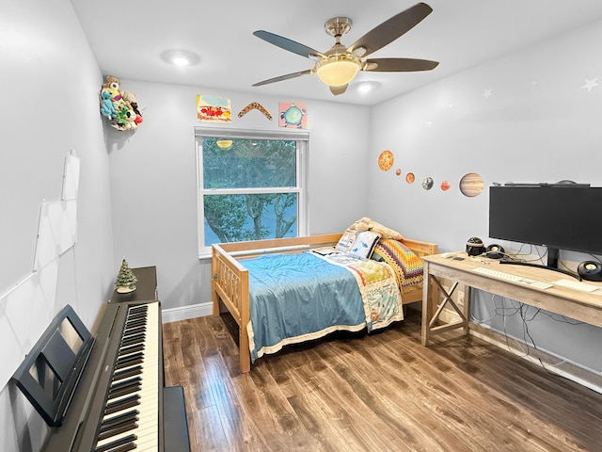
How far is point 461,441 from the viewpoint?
1.83 meters

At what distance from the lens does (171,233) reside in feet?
11.1

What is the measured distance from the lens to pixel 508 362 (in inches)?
103

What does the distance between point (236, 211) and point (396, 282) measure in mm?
1886

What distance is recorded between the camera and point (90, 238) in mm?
2068

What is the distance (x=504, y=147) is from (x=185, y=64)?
2.67 meters

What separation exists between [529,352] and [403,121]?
250 cm

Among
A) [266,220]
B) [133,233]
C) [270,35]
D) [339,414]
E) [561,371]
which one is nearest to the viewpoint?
[270,35]

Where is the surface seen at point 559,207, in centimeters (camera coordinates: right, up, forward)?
(176, 12, 229)

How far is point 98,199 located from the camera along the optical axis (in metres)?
2.44

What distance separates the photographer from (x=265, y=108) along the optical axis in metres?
3.67

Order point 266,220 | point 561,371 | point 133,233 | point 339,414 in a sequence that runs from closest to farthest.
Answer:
1. point 339,414
2. point 561,371
3. point 133,233
4. point 266,220

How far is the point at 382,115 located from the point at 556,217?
2299 millimetres

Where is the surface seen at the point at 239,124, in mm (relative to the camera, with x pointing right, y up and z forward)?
(-654, 1074, 3568)

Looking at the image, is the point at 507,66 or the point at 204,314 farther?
the point at 204,314

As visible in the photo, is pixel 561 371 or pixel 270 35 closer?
pixel 270 35

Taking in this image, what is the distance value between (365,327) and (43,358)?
251 centimetres

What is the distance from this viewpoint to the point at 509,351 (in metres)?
2.77

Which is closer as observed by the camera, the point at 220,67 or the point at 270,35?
the point at 270,35

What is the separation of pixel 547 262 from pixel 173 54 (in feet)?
10.3

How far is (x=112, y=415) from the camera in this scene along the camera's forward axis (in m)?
1.01

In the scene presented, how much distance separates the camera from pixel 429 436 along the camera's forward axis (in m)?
1.87

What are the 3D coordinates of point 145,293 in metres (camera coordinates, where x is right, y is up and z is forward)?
(-1.08, -0.47, 2.34)
